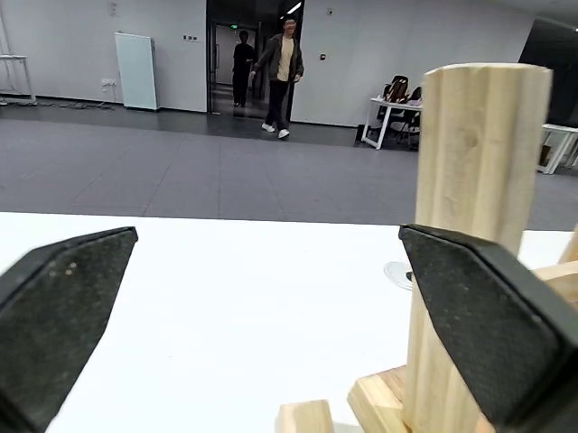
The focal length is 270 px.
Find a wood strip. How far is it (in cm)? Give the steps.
Position in the image: (310, 417)
Edges: (278, 416), (330, 416)
Span in the image = 330 - 278 = 52 px
Real span ≈ 3.7 cm
Depth = focal length * real span / span in the image = 270 * 3.7 / 52 = 19.2 cm
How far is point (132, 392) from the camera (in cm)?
20.3
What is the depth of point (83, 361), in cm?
7.2
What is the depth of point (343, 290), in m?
0.34
